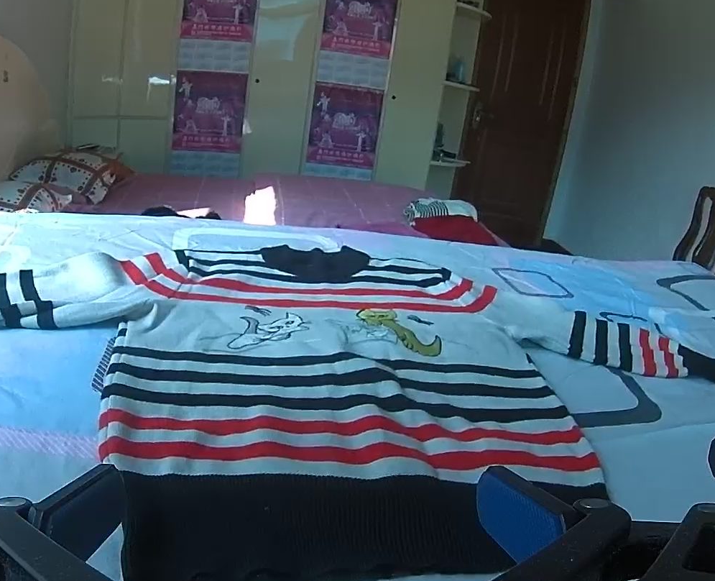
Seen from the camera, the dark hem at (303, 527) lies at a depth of 0.31 m.
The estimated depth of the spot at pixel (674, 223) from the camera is 2.77 m.
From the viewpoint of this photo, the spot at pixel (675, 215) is 2.76 m away.
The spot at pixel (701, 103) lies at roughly 2.50 m from the camera.
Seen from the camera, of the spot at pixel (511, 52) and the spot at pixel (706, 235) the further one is the spot at pixel (511, 52).
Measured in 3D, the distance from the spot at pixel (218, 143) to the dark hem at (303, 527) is 2.80 m.
